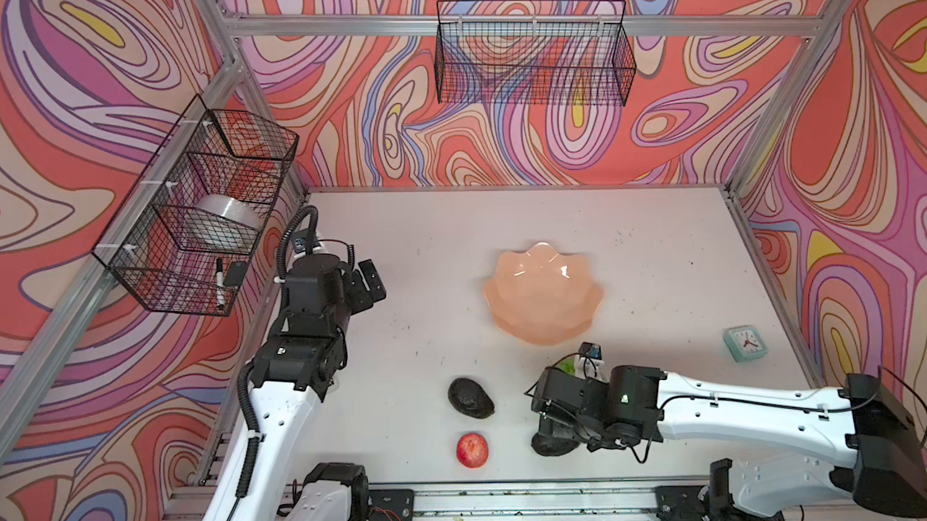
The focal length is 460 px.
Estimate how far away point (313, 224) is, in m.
0.599
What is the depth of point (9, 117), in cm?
52.6
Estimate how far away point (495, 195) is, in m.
1.268
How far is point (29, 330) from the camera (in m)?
0.544
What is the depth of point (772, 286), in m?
1.101
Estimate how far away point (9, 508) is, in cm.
52.1
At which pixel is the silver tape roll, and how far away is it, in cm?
(231, 208), 75.2 cm
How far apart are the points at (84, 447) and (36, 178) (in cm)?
36.2
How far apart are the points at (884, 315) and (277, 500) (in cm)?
95.9
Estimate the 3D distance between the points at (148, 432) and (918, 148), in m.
1.310
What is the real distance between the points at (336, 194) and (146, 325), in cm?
60.0
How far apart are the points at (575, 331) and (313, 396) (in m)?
0.559
